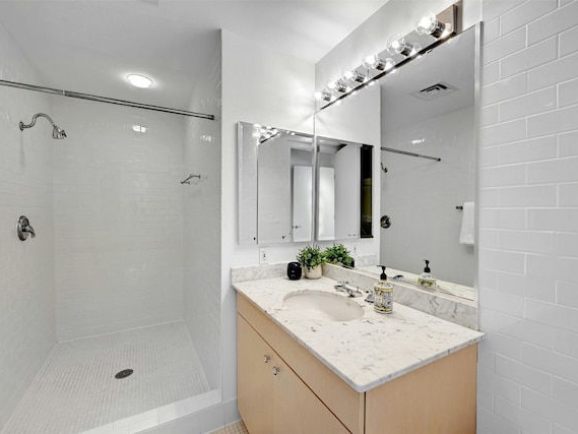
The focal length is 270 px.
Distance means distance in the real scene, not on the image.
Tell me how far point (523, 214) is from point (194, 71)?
7.69ft

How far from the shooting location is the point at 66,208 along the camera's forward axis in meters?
2.57

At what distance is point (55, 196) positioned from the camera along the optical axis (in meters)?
2.52

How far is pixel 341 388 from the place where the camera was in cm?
81

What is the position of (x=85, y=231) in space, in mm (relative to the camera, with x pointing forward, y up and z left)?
(2670, -148, 2102)

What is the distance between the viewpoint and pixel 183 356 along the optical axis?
94.5 inches

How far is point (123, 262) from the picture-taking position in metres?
2.85

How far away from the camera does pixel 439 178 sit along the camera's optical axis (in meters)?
1.25

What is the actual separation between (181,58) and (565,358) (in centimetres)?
261

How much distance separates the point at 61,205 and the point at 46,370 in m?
1.46

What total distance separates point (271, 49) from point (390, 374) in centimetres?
197

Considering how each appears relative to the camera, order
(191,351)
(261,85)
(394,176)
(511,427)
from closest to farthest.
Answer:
(511,427)
(394,176)
(261,85)
(191,351)

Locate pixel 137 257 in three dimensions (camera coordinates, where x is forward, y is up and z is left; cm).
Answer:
(291, -46, 170)

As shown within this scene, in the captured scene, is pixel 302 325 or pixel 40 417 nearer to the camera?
pixel 302 325

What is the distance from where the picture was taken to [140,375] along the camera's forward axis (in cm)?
210

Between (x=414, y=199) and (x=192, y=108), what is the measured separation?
222cm

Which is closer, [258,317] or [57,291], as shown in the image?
[258,317]

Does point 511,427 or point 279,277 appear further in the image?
point 279,277

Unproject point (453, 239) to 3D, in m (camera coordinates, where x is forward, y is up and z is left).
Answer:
(1.20, -0.10, -0.73)

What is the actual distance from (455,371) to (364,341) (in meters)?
0.36

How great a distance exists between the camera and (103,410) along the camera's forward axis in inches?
67.7

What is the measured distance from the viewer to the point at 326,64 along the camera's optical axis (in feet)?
6.27

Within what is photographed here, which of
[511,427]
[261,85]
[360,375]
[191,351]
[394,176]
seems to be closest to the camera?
[360,375]
